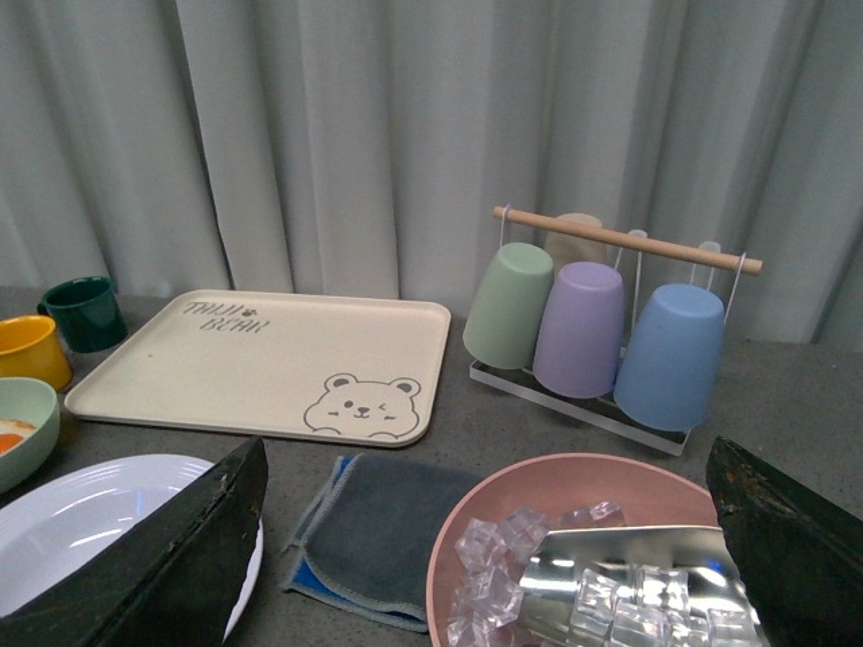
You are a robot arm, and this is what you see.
1. fingertips to the plate @ (61, 525), forward component along the gripper's axis only?
approximately 19.5 cm
2. Which way must you shift to be aligned with the plate @ (61, 525): left or right?
left
3. Looking at the wrist feed, should the fingers be moved up or down to point at the plate @ (61, 525)?
down
